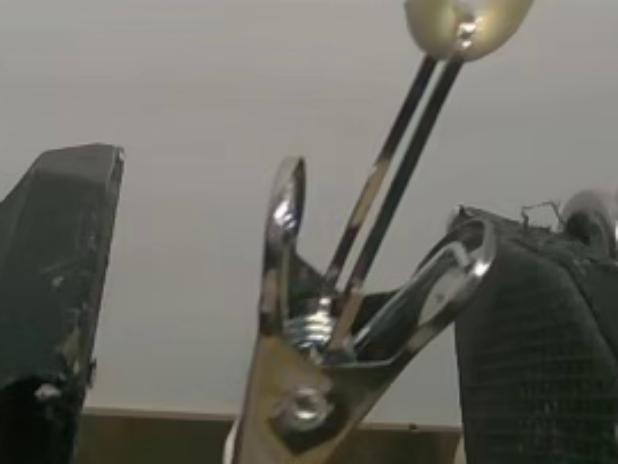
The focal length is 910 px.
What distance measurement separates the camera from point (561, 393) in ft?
0.262

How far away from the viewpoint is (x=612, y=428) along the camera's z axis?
0.240 ft

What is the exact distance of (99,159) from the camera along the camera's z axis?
0.321 feet

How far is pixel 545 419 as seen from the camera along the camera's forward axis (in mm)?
81

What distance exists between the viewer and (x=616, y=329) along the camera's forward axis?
0.080 meters
